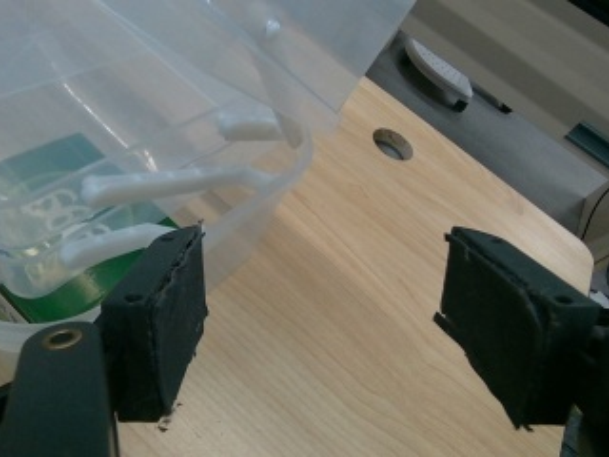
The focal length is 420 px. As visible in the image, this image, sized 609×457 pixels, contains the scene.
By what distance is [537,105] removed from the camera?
4.103 ft

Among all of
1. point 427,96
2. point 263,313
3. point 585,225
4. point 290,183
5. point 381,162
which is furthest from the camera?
point 427,96

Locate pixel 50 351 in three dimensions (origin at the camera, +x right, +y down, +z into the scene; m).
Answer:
(-0.038, 0.018, 0.060)

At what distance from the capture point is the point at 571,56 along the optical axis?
1.138 m

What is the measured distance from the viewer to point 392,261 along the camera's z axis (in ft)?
1.153

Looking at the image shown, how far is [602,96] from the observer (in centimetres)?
115.3

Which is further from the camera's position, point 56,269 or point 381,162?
point 381,162

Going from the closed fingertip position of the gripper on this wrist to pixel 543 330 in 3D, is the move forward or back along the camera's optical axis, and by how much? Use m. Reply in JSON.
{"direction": "back", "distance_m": 0.044}

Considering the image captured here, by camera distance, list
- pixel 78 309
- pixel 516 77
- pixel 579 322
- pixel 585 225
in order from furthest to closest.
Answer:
pixel 585 225
pixel 516 77
pixel 78 309
pixel 579 322

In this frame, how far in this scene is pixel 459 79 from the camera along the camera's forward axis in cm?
177.7

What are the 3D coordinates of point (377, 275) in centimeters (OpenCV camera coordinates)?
(5.9, 3.8, 33.6)

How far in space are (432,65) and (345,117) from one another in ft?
5.007

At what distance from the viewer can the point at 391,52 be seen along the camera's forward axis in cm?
196.0

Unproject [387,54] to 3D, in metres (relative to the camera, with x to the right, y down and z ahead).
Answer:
(0.383, -0.811, 1.935)

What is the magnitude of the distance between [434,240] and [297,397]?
20.4 centimetres

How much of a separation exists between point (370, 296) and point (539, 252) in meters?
0.225

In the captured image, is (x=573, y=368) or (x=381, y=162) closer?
(x=573, y=368)

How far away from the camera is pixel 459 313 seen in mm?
96

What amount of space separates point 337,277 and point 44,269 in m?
0.206

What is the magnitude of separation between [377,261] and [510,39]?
1.145m

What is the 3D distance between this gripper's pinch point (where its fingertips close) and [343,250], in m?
0.228

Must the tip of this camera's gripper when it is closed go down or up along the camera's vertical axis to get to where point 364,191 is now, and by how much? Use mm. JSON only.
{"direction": "up", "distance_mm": 41}

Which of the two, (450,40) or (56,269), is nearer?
(56,269)

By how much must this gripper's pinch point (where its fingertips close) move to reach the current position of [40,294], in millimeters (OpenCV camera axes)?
(-109, 20, 47)

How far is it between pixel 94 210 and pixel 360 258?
0.214 m

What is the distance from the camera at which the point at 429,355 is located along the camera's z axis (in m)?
0.308

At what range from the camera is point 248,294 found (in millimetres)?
283
